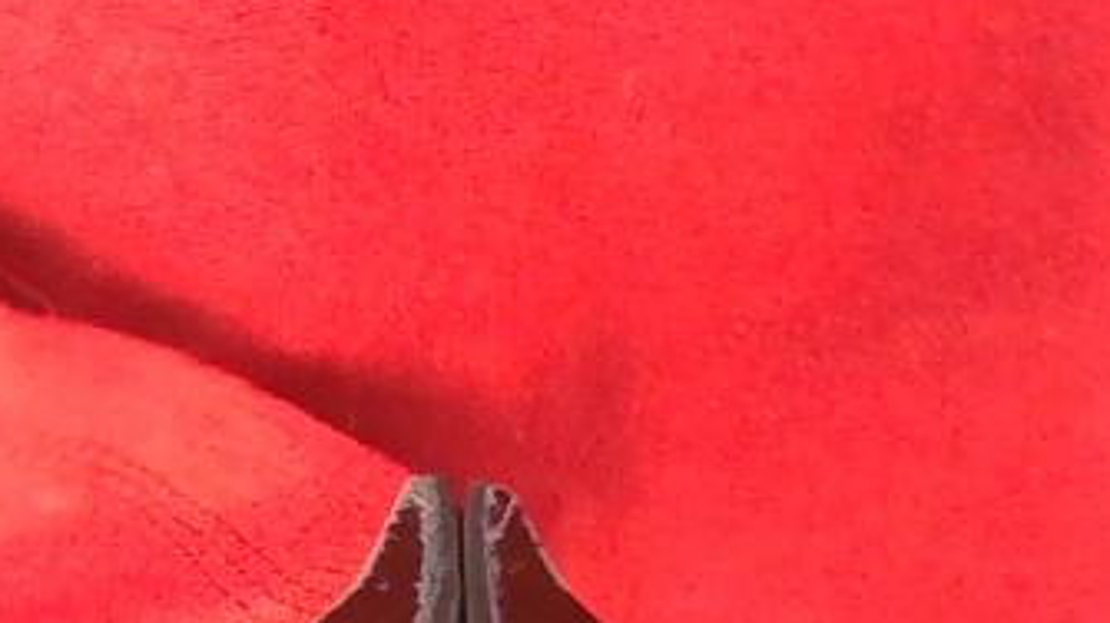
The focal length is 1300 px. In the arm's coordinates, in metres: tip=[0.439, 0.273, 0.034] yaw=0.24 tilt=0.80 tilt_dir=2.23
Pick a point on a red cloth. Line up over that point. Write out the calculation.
Red cloth: pixel (813, 61)
Where the gripper would land: (504, 489)
Error right in the image ≈ 0.037 m
Error up in the image ≈ 0.051 m
Image right, in the arm's axes = (cos(yaw), sin(yaw)) = (cos(0.24), sin(0.24)) = (0.971, 0.238)
Image up, in the arm's axes = (-sin(yaw), cos(yaw)) = (-0.238, 0.971)
Move = error right × image right + error up × image up = 0.037 × (0.971, 0.238) + 0.051 × (-0.238, 0.971) = (0.024, 0.058) m
New position = tip + move = (0.439, 0.273) + (0.024, 0.058) = (0.463, 0.331) m
Length of the move = √(0.024² + 0.058²) = 0.063 m
Lined up before the move (within 0.02 m)? 0.063 ≥ 0.02, so no
